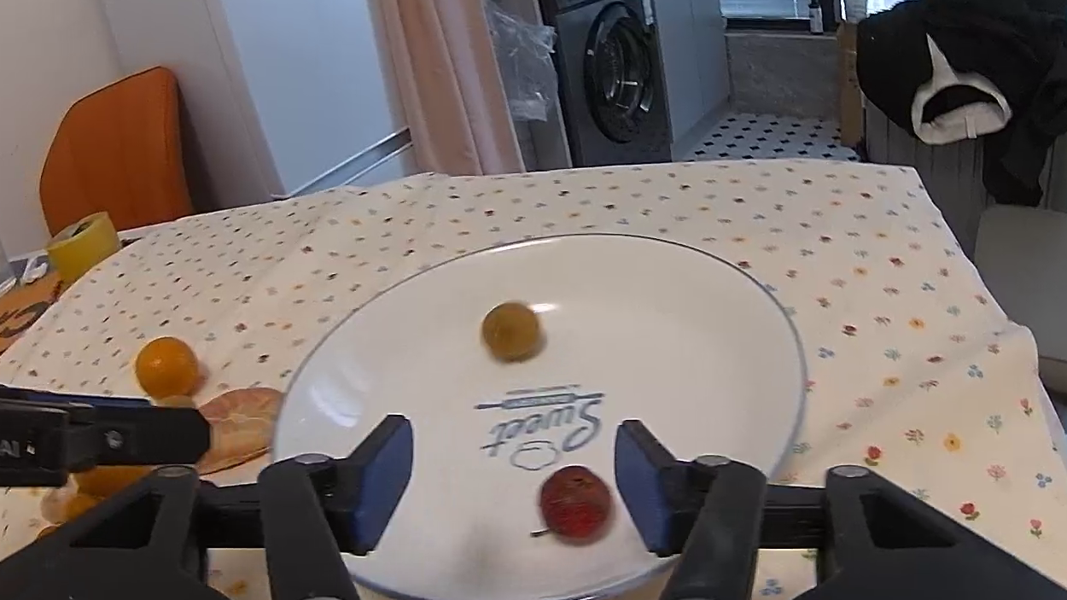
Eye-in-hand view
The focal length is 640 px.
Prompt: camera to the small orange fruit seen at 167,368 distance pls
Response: 32.1 cm

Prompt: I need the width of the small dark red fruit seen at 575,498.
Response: 2.4 cm

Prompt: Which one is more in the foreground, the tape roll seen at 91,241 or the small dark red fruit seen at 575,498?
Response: the small dark red fruit

